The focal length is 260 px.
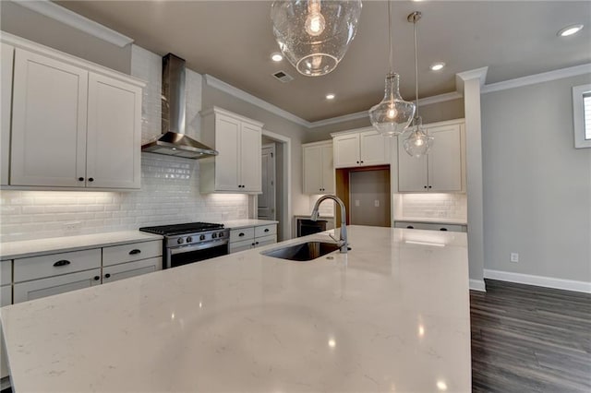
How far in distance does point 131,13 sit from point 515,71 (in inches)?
179

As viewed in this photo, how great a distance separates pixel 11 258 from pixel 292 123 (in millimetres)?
4429

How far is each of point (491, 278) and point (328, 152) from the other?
3360mm

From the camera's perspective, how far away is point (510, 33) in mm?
2643

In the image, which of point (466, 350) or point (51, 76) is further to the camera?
point (51, 76)

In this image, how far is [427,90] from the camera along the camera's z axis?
4027 millimetres

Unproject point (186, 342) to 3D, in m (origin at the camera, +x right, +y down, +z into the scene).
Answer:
(-0.27, 0.36, 0.63)

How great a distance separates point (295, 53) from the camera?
4.63ft

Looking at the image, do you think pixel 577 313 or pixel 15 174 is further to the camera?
pixel 577 313

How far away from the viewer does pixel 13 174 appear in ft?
5.98

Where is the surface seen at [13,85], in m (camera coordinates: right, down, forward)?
(-2.01, -0.79, 1.82)

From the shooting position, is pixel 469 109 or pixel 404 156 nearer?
pixel 469 109

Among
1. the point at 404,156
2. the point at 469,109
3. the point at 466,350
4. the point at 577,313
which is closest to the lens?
the point at 466,350

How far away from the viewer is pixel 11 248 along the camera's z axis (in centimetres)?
176

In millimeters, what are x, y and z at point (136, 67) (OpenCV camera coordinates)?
(-1743, -1410, 2797)

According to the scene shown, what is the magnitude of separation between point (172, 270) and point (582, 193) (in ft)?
15.8

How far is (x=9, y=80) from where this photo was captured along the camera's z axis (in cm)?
181

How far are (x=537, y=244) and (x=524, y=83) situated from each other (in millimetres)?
2274

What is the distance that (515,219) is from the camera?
371 centimetres

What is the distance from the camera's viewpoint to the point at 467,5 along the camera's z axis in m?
2.25

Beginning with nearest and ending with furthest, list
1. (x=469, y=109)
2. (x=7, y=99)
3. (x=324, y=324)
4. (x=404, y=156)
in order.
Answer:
(x=324, y=324), (x=7, y=99), (x=469, y=109), (x=404, y=156)

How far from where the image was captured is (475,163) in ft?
11.4

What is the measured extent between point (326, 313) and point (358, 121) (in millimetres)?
4847
